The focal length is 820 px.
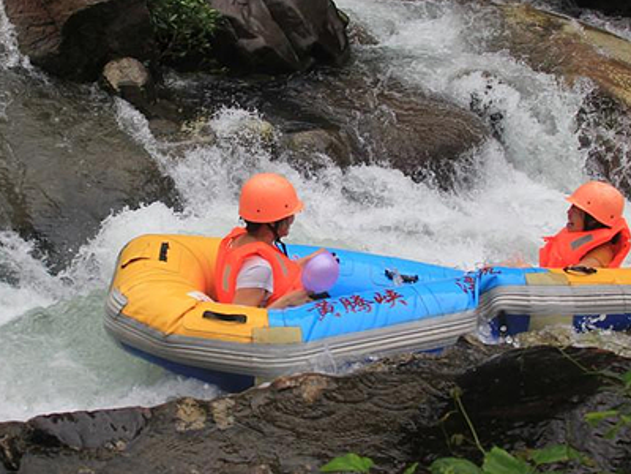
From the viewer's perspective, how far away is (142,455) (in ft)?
11.0

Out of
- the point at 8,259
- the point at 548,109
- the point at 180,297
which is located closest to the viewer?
the point at 180,297

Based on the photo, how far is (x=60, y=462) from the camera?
3.28 metres

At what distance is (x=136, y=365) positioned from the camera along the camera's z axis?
4782 mm

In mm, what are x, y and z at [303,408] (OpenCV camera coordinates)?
(-55, 754, 3659)

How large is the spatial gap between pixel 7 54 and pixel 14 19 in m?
0.39

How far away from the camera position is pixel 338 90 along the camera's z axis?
804cm

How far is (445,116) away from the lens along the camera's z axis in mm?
7924

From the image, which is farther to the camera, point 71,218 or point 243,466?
point 71,218

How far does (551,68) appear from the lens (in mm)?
8693

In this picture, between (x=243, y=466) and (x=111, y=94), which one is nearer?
(x=243, y=466)

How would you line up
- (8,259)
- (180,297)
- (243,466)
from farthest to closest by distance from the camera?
(8,259)
(180,297)
(243,466)

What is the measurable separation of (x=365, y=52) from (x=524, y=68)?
1.65 meters

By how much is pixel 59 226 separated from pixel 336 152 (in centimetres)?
249

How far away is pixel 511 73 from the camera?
8.66 m

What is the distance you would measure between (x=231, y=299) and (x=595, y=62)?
577cm

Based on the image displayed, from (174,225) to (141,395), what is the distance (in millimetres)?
1965

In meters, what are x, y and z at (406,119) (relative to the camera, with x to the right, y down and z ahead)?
(0.83, -1.09, 7.74)

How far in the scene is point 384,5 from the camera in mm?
10283

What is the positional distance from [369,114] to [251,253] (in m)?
3.57

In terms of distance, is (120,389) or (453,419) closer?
(453,419)

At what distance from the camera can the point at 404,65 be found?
8.80 m

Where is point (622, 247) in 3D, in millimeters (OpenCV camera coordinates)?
(1954, 63, 5534)
